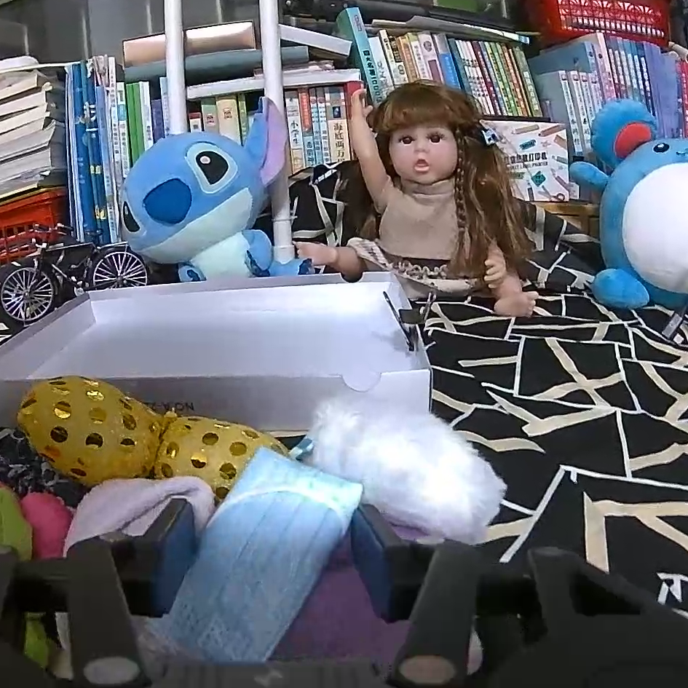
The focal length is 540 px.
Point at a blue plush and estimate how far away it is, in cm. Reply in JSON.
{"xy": [194, 191], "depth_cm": 46.4}
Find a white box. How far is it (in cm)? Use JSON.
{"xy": [255, 352], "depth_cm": 39.9}
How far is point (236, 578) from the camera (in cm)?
13.0
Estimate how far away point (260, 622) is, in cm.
12.4
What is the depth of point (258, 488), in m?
0.15
